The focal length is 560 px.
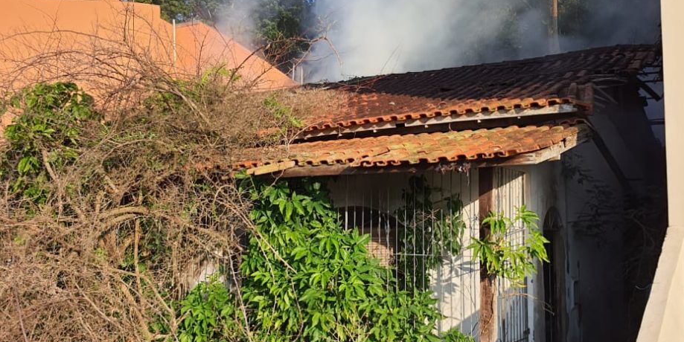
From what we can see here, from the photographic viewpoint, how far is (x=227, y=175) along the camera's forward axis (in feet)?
20.1

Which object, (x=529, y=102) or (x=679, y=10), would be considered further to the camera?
(x=529, y=102)

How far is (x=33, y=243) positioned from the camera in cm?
559

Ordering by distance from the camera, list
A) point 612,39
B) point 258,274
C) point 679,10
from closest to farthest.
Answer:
1. point 679,10
2. point 258,274
3. point 612,39

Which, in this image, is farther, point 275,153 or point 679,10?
point 275,153

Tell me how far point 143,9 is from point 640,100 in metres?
9.78

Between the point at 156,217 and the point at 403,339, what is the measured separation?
2.95 meters

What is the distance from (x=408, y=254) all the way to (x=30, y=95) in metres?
4.54

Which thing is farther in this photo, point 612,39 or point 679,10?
point 612,39

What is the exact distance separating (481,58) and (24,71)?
19.3 meters

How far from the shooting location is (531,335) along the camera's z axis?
6.72 meters

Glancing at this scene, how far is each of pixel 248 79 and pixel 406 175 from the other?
2430 millimetres

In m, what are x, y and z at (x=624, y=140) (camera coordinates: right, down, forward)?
(4.91, -0.54, 9.68)

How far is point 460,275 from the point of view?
582 centimetres

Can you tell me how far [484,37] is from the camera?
2312 cm

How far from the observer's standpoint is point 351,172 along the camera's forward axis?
218 inches

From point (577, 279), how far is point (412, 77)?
4.60 meters

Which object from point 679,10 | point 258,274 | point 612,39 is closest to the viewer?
point 679,10

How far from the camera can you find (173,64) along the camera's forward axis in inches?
259

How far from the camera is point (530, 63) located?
9.83 m

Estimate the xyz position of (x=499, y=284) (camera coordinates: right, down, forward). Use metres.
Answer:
(1.65, 1.19, 5.83)

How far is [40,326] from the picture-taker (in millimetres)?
5442

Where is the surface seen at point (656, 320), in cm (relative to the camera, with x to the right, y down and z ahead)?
(220, 105, 390)
